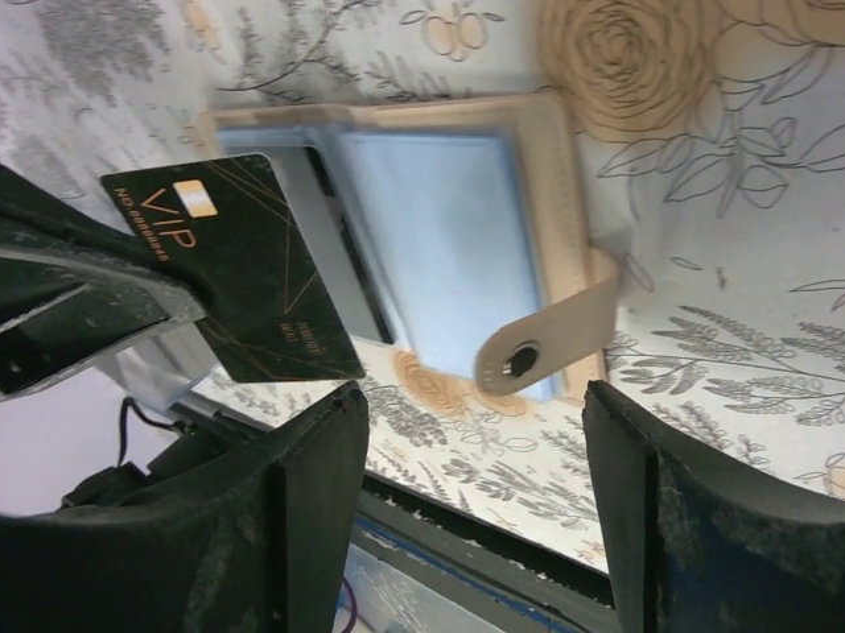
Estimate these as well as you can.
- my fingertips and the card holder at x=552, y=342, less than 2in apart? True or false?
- true
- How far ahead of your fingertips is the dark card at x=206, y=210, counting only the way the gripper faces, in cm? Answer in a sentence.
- Projected onto the approach axis, the distance from the fingertips to the dark card at x=206, y=210 comes to 4.5cm.
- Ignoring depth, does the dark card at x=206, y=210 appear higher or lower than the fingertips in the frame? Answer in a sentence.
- In the frame, the dark card at x=206, y=210 appears higher than the fingertips.
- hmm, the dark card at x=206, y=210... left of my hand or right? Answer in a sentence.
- Compared with the jaws, the dark card at x=206, y=210 is off to the left.
